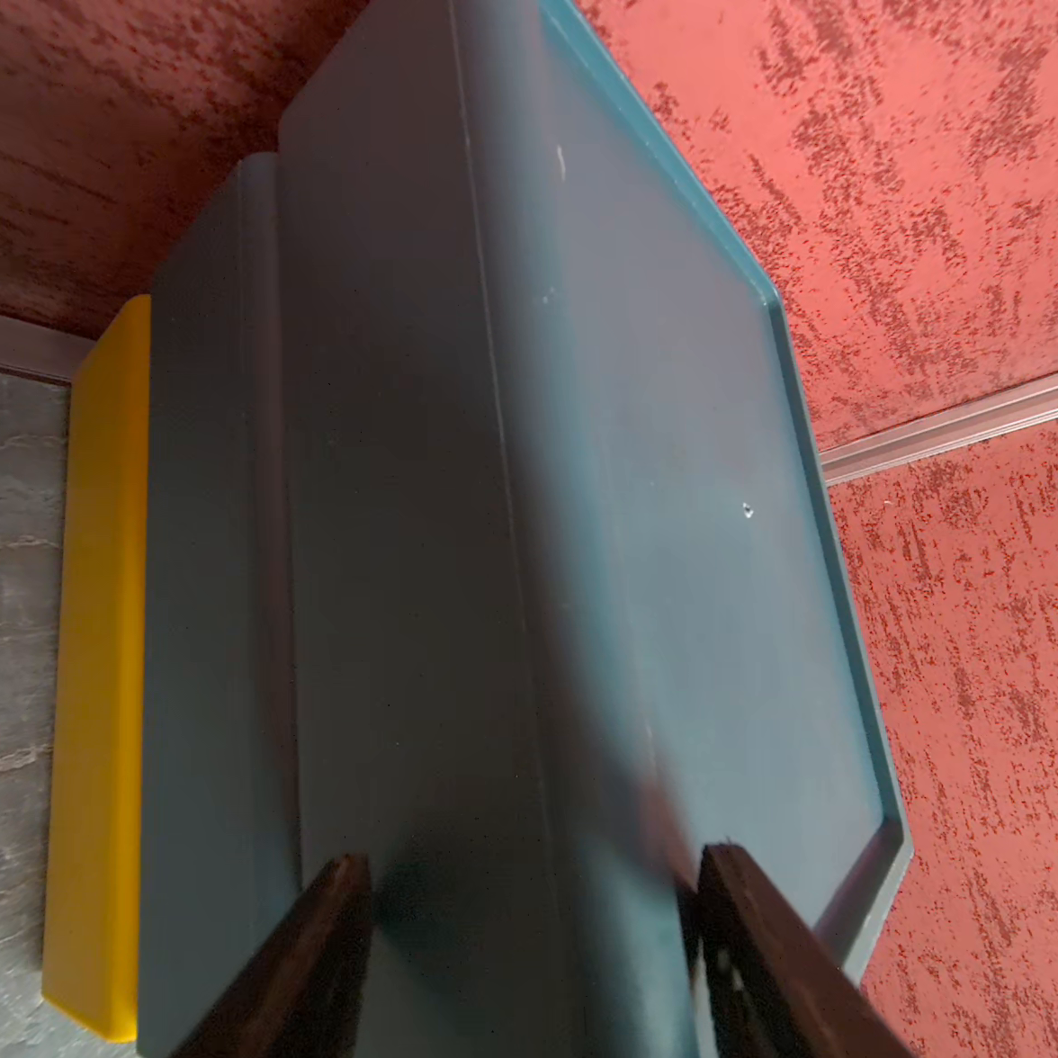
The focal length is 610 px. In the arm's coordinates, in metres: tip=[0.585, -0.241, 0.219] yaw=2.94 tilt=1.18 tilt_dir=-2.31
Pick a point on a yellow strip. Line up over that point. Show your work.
Yellow strip: at (98, 656)
Where the gripper would land: (536, 878)
Offset right in the image ≈ -0.026 m
Offset up in the image ≈ 0.054 m
Image right, in the arm's axes = (cos(yaw), sin(yaw)) = (cos(2.94), sin(2.94)) = (-0.980, 0.200)
Image up, in the arm's axes = (-sin(yaw), cos(yaw)) = (-0.200, -0.980)
Move = offset right × image right + offset up × image up = -0.026 × (-0.980, 0.200) + 0.054 × (-0.200, -0.980) = (0.015, -0.058) m
Goal = tip + move = (0.585, -0.241) + (0.015, -0.058) = (0.600, -0.299) m
Length of the move = √(0.015² + (-0.058)²) = 0.060 m
Lined up to begin with (within 0.02 m)? 0.060 ≥ 0.02, so no
